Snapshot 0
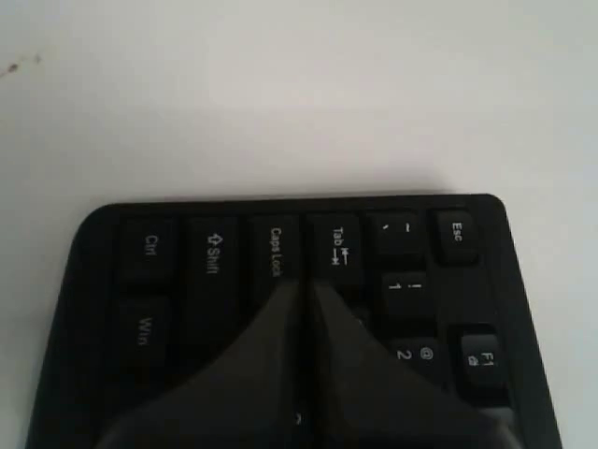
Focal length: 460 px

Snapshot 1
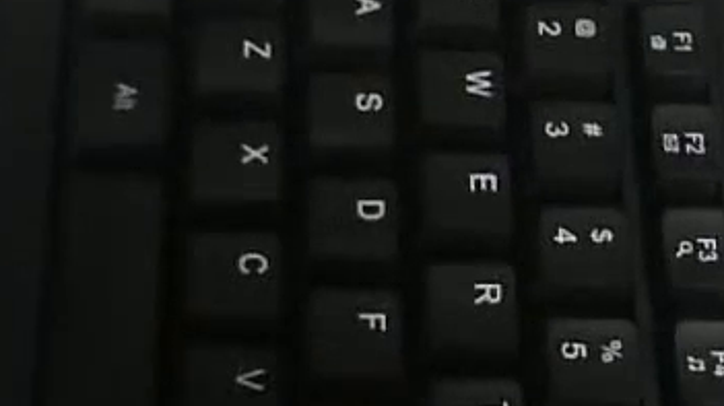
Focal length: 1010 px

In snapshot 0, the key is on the left.
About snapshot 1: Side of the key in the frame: left.
